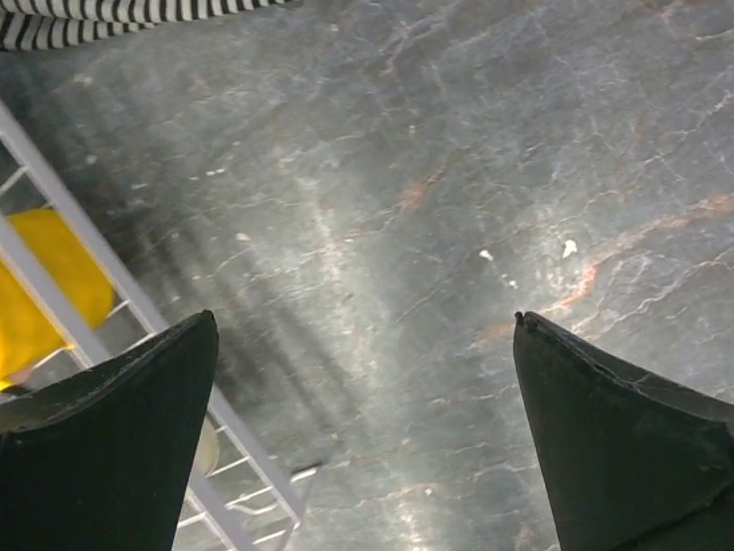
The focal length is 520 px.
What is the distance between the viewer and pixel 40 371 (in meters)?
0.444

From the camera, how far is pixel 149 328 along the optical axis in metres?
0.327

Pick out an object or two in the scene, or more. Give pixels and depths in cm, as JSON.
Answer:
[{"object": "yellow mug", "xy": [11, 310], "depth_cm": 26.7}]

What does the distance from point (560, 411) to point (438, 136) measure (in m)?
0.213

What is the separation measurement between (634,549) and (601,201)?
9.28 inches

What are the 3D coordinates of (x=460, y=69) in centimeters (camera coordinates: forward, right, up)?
(28.2, 5.1, 11.3)

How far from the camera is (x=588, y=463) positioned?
0.101 metres

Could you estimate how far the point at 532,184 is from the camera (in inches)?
11.49

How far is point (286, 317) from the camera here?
1.191ft

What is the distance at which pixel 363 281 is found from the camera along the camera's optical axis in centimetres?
33.9

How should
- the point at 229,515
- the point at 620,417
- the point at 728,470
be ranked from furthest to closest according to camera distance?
1. the point at 229,515
2. the point at 620,417
3. the point at 728,470

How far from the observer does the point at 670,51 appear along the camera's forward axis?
25.4 cm

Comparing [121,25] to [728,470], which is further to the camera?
[121,25]

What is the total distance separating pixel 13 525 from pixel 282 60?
11.32 inches

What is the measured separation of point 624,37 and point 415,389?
0.788 ft

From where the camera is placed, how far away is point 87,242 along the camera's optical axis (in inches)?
12.50

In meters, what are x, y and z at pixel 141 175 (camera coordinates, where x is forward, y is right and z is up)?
(0.356, -0.155, 0.069)

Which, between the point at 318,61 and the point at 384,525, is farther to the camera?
the point at 384,525
